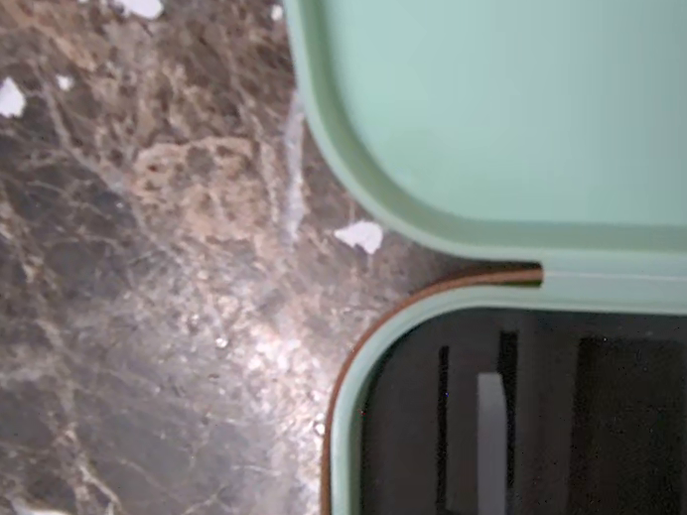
depth of pixel x=180, y=195
[1] 13.3 centimeters [2] 7.3 centimeters
1
Which has the larger depth value, pixel x=226, y=129 or pixel x=528, y=114?
[1] pixel x=226, y=129 [2] pixel x=528, y=114
1
Depth reading at pixel x=560, y=89?
[1] 20.6 centimeters [2] 14.6 centimeters [3] 7.4 centimeters [4] 10.4 centimeters
4
Check whether the distance from the camera to pixel x=6, y=371 is below 6 centimeters.
[1] No [2] Yes
1
Okay, pixel x=46, y=433 versus pixel x=499, y=394: which one's closer to the camera?
[1] pixel x=499, y=394 [2] pixel x=46, y=433
1
Pixel x=226, y=129 to pixel x=46, y=433, how far?
[1] 24.4 centimeters [2] 6.7 centimeters [3] 12.8 centimeters
2
Give me the direct distance from pixel x=560, y=89 to pixel x=180, y=195.
[1] 18.1 centimeters [2] 11.3 centimeters [3] 7.1 centimeters [4] 28.8 centimeters
3
